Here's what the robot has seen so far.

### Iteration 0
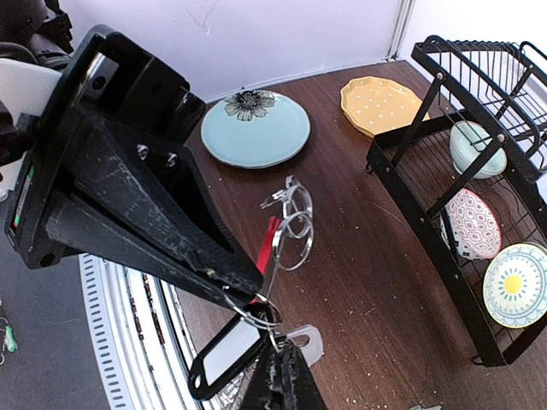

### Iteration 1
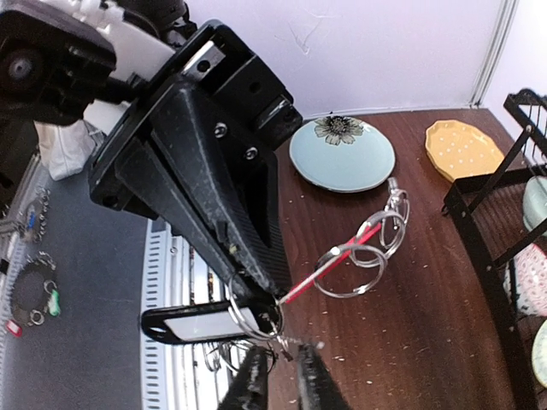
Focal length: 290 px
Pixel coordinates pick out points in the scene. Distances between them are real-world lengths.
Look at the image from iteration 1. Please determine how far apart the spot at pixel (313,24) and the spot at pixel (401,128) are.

About 29.1 cm.

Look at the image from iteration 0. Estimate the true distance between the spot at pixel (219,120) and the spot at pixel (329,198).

About 25.5 cm.

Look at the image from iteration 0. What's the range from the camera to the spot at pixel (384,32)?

About 66.0 cm.

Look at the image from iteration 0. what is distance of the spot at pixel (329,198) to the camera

About 46.3 cm.

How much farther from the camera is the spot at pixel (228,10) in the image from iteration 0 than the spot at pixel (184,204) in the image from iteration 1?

39.1 cm.

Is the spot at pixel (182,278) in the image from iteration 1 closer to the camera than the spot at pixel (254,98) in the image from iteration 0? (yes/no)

Yes.

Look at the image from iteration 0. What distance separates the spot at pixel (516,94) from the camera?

About 36.8 cm.

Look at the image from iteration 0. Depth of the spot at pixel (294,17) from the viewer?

About 54.7 cm.

